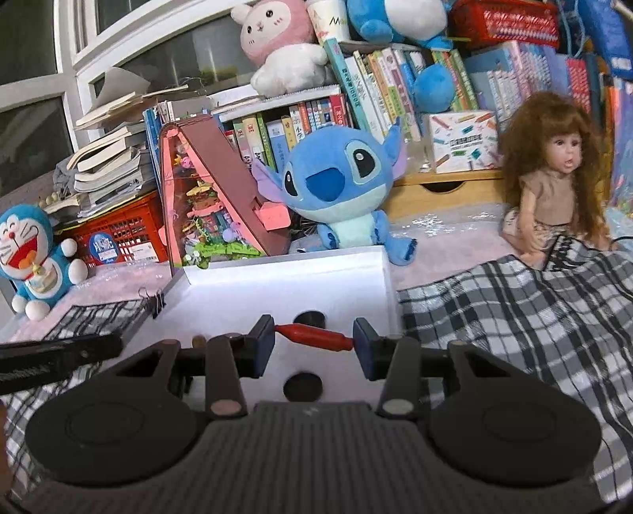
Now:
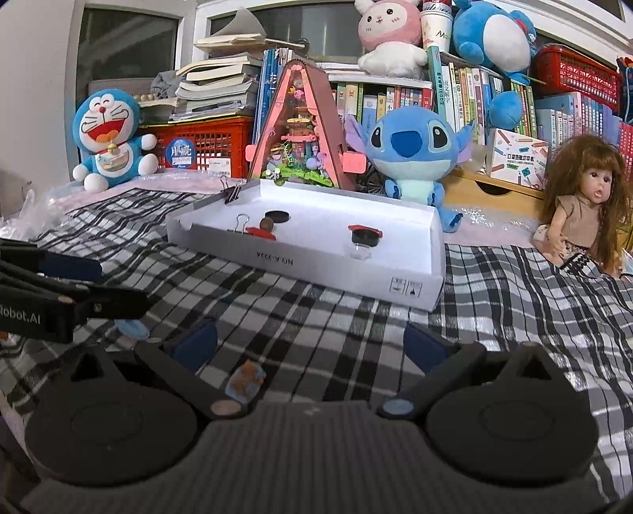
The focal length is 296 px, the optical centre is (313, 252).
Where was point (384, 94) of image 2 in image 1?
[288, 115]
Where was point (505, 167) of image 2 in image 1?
[451, 156]
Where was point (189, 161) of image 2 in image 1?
[114, 253]
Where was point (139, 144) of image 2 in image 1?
[61, 252]
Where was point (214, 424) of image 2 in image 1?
on the gripper
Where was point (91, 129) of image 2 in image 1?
[10, 259]
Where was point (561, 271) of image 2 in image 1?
[545, 274]
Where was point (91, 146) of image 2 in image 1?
[17, 275]
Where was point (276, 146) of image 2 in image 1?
[186, 224]
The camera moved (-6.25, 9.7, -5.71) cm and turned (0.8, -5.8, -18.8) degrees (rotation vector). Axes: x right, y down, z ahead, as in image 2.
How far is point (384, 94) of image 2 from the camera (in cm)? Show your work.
Match in image 1: (288, 115)
Lens distortion: too large to triangulate
Estimated depth ≈ 50.9 cm
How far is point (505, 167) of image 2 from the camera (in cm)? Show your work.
Match in image 1: (451, 156)
Lens distortion: too large to triangulate
Estimated depth ≈ 44.4 cm
